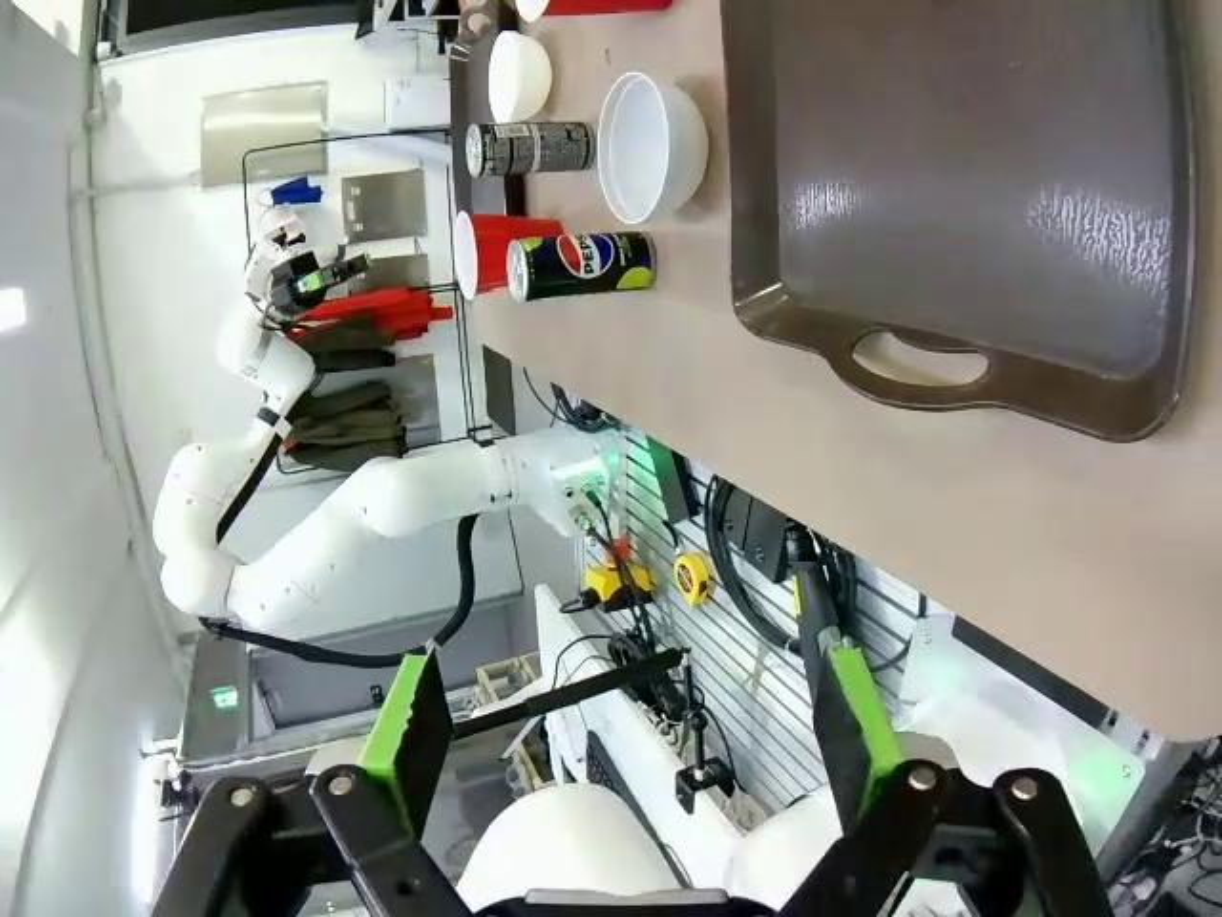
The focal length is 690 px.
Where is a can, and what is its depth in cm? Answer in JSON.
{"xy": [608, 262], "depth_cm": 54.1}
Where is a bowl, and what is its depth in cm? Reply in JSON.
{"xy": [638, 157], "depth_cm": 50.4}
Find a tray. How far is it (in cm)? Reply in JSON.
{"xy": [965, 176], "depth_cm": 27.1}
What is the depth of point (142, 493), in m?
3.744
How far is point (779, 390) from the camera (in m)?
0.443
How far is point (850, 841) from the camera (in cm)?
8.1
